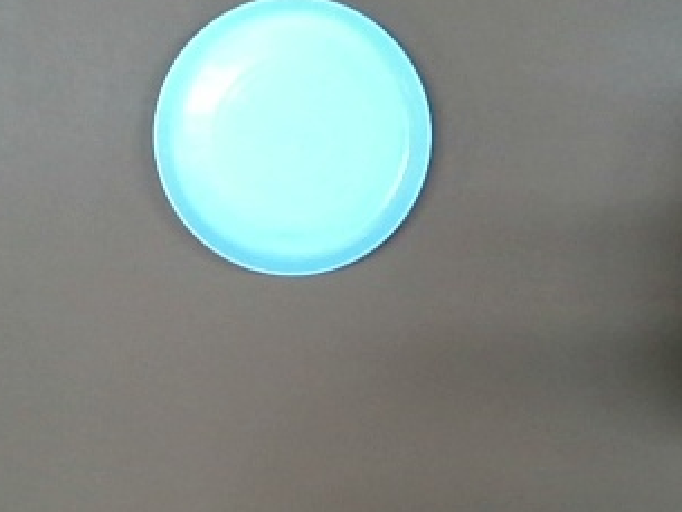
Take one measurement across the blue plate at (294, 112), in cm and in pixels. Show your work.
Real size ≈ 18.4 cm
Edges: (155, 135), (430, 135)
Apparent size = 430 − 155 = 275 px
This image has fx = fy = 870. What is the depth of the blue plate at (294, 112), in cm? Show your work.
Depth = focal length × real size / apparent size = 870 × 18.4 / 275 = 58.2 cm
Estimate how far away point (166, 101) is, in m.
0.579
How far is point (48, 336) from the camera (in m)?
0.618
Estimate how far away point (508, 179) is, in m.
0.595
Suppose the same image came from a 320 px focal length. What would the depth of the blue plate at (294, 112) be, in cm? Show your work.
Depth = focal length × real size / apparent size = 320 × 18.4 / 275 = 21.4 cm
